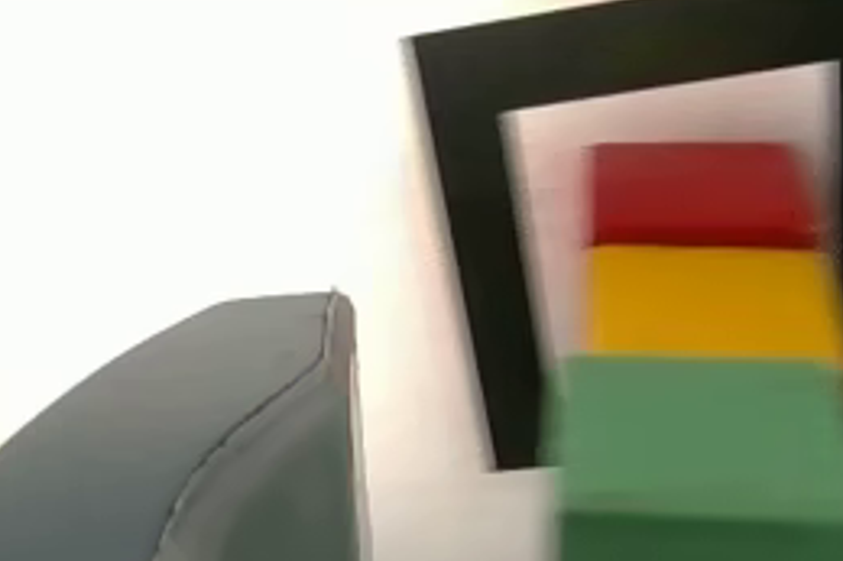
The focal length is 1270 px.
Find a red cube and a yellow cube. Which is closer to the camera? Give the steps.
Red cube: pixel (659, 192), depth ≈ 23.3 cm
Yellow cube: pixel (740, 306), depth ≈ 20.1 cm
Depths: 20.1 < 23.3
Closer: yellow cube
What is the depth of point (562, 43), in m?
0.24
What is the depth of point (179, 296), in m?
0.29
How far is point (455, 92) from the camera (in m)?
0.25
